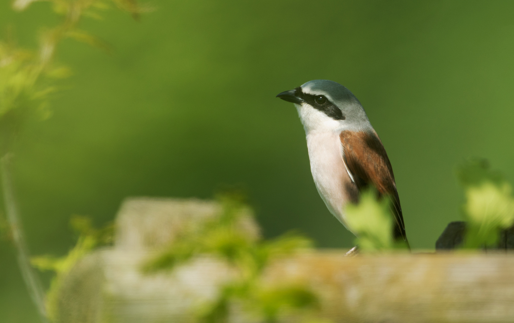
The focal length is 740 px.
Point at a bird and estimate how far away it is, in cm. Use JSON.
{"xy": [344, 149], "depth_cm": 46.8}
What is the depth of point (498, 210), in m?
0.266
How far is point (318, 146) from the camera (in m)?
0.472
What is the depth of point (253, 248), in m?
0.239
